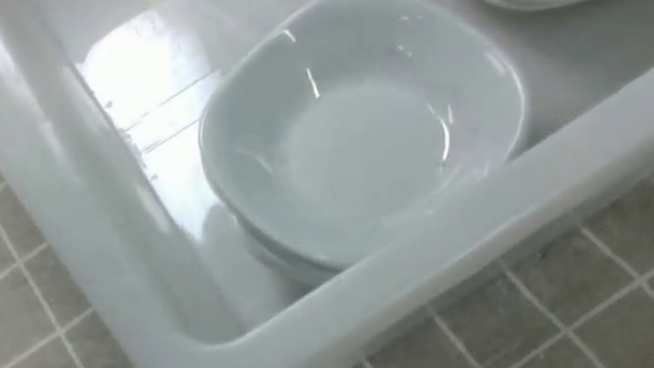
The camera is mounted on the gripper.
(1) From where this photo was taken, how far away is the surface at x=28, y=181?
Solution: About 35.4 cm.
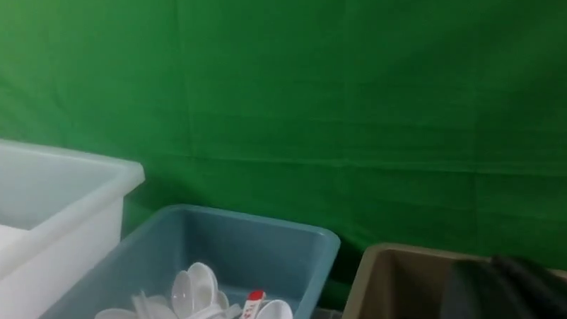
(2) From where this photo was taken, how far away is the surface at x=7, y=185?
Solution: About 84.4 cm.
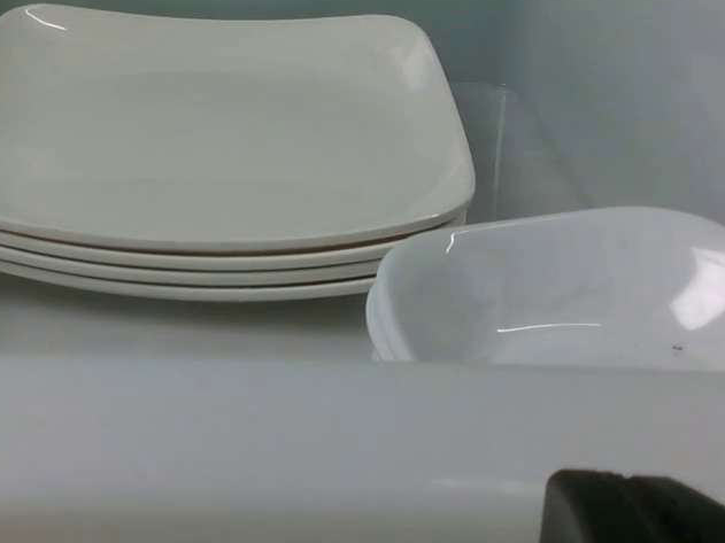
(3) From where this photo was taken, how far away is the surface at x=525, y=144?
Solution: About 56.2 cm.
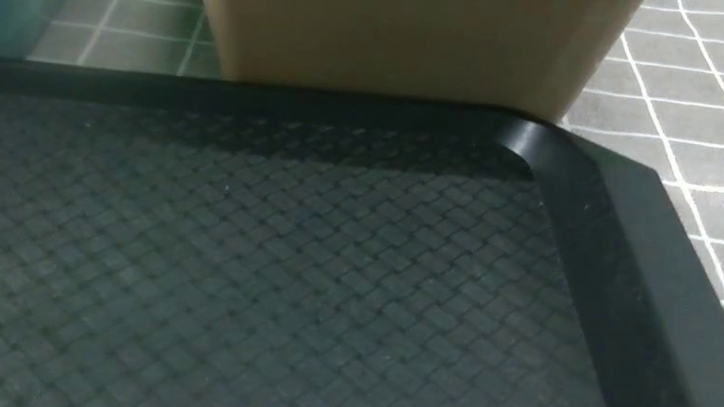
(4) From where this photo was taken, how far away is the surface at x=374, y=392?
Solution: About 26.6 cm.
